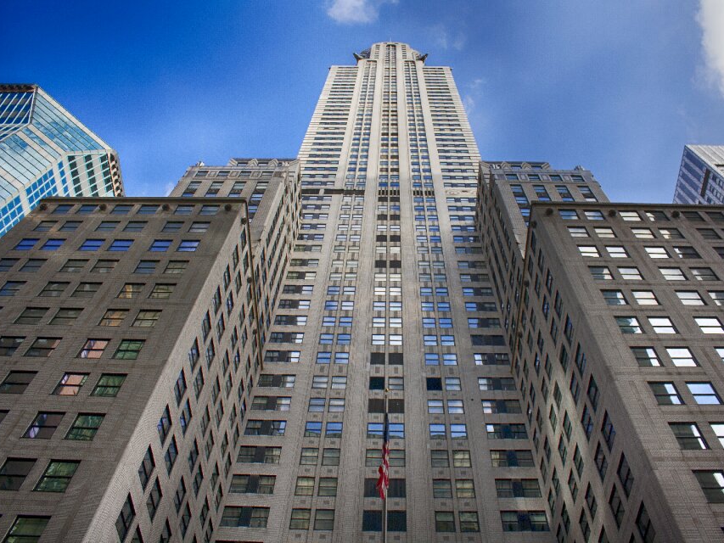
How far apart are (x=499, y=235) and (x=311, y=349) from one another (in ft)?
91.0

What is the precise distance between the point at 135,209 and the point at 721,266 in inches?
2062

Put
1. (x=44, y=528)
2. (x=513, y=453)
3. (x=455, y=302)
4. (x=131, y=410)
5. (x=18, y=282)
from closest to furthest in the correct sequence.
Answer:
(x=44, y=528)
(x=131, y=410)
(x=18, y=282)
(x=513, y=453)
(x=455, y=302)

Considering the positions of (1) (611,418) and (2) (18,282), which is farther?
(2) (18,282)

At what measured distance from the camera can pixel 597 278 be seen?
141 ft

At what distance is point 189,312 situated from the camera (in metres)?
39.2

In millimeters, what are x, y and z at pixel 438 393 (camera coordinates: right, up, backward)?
(8033, -12790, -56318)

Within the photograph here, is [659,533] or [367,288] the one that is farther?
[367,288]

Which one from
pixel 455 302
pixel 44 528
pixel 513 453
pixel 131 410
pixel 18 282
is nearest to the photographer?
pixel 44 528

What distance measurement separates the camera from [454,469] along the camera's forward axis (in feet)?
160

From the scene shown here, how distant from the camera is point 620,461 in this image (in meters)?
32.4

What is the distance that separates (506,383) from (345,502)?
2196 centimetres

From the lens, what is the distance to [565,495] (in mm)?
41565

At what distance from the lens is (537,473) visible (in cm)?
4856

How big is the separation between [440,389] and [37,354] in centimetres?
3695

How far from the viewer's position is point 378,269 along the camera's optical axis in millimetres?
75592

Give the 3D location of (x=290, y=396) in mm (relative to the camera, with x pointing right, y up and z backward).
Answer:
(-7446, -13110, -56472)

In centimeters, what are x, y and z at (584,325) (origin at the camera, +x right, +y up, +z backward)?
(1619, -393, -3884)

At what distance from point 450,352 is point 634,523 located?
31906 millimetres

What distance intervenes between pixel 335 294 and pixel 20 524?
1830 inches

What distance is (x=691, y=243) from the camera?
46681 mm

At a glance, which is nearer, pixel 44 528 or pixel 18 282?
pixel 44 528

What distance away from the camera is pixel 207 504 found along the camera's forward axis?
42845 millimetres
